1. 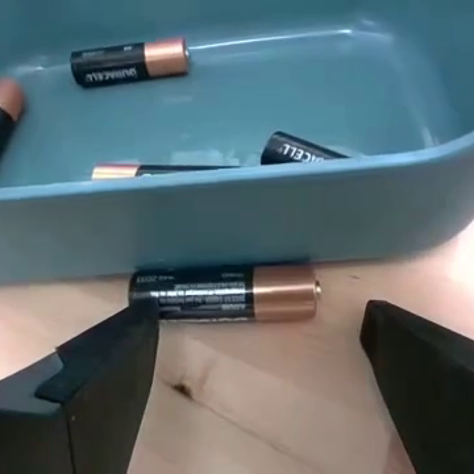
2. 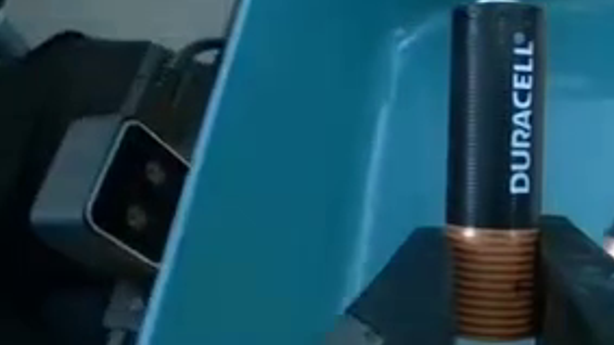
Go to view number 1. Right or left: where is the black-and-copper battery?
Left.

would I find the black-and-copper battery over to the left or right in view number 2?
Right.

